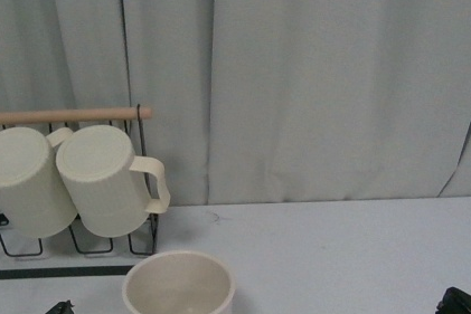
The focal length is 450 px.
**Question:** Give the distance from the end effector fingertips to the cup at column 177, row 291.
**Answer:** ~34.0 centimetres.

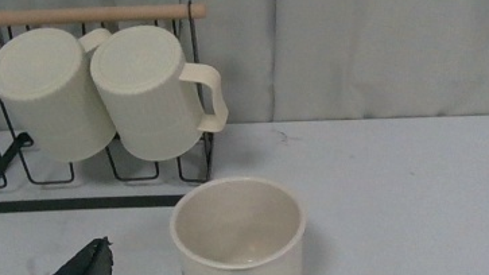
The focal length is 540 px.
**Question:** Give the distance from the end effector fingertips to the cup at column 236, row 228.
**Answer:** ~34.2 centimetres.

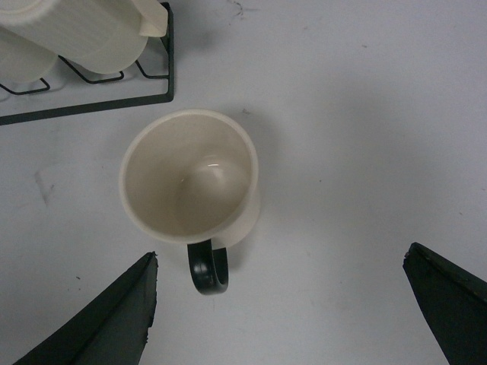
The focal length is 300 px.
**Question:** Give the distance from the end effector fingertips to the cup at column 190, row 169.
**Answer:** ~20.4 centimetres.

